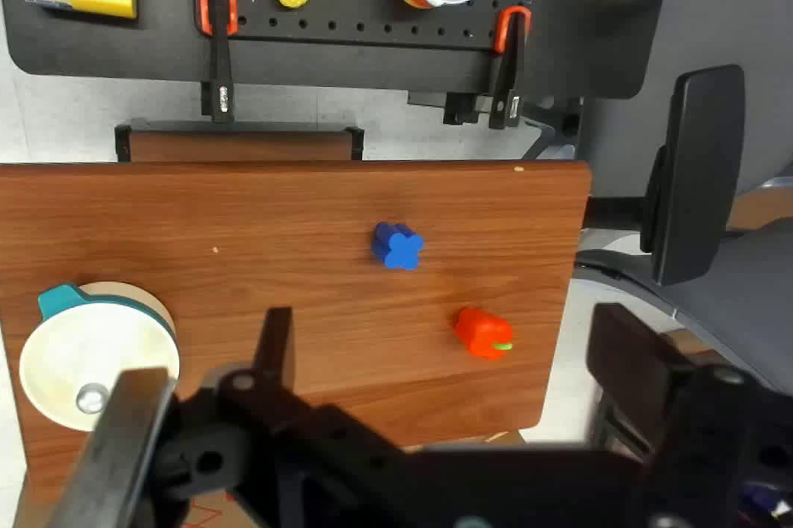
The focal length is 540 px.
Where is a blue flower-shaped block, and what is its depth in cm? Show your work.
Location: (397, 245)
Opposite edges: (394, 268), (399, 224)
Size in the image = sqrt((399 - 394)^2 + (268 - 224)^2) = 44 px
Real size: about 4.4 cm
Depth = focal length * real size / size in the image = 540 * 4.4 / 44 = 54.0 cm
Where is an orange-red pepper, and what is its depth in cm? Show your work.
Location: (484, 332)
Opposite edges: (452, 325), (512, 342)
Size in the image = sqrt((512 - 452)^2 + (342 - 325)^2) = 62 px
Real size: about 7.1 cm
Depth = focal length * real size / size in the image = 540 * 7.1 / 62 = 61.8 cm
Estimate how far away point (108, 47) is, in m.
0.457
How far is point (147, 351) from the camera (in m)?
0.468
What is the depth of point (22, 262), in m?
0.470
